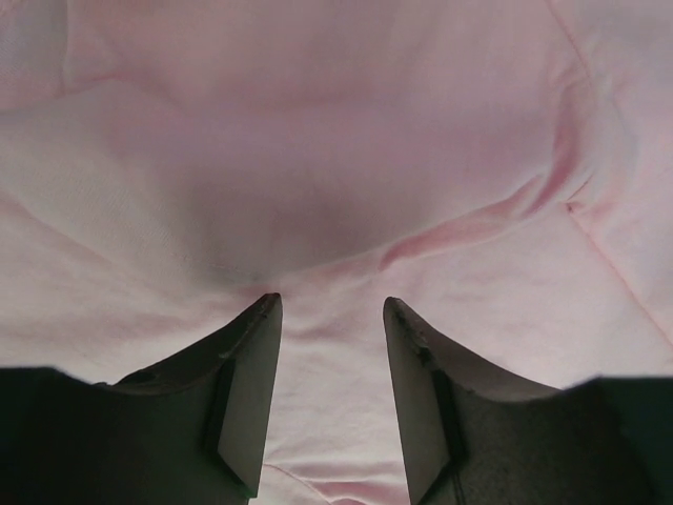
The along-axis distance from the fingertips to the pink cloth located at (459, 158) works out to 1.8 in.
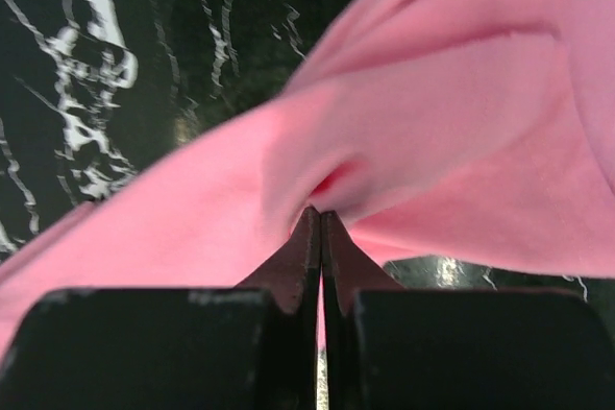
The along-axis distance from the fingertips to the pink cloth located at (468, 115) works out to 1.4 in.
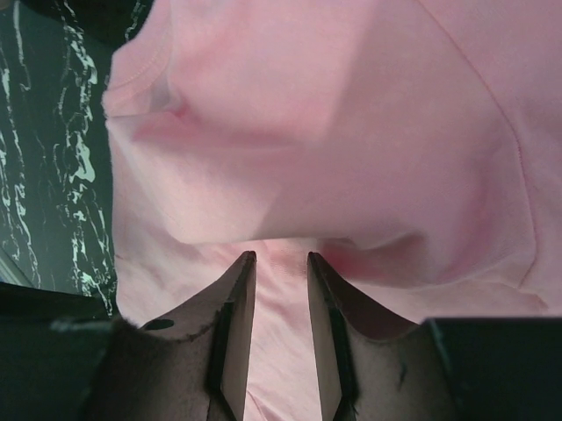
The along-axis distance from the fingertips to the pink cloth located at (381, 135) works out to 0.8 in.
